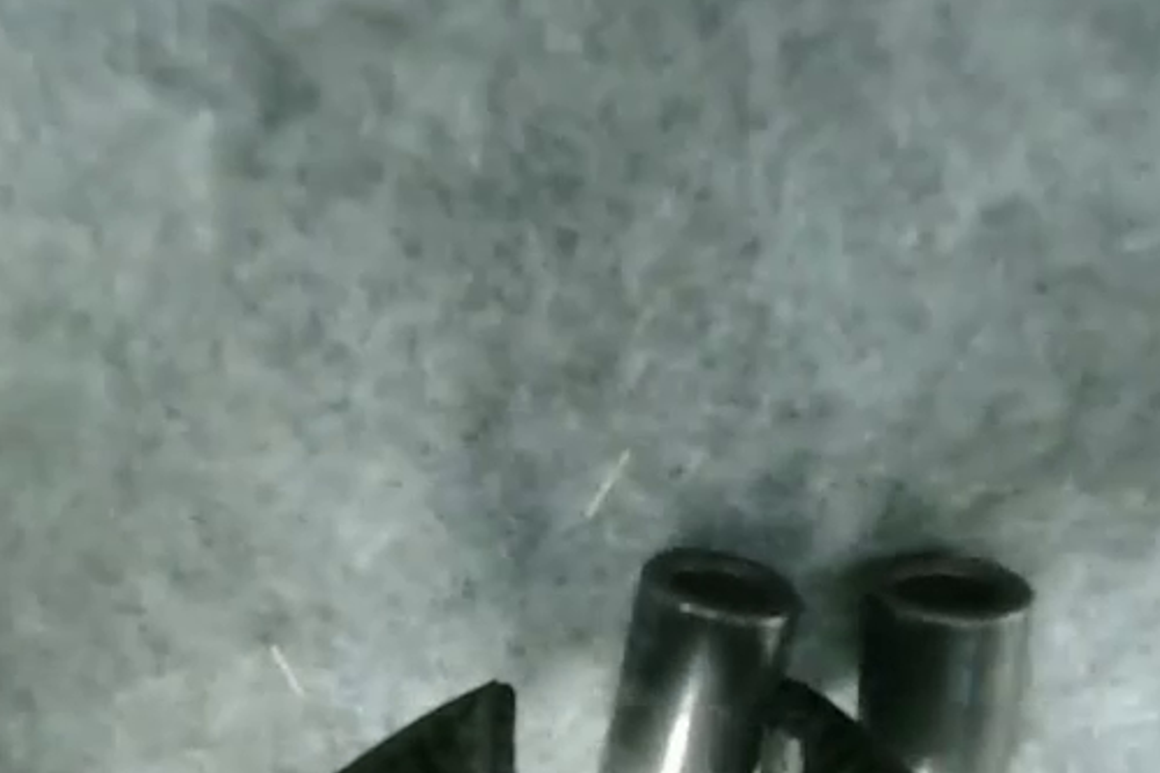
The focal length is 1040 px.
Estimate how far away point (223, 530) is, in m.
0.116
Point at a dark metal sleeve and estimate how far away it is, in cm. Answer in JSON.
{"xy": [713, 613], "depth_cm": 10.6}
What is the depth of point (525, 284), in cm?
10.8
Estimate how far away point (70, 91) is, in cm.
9.9
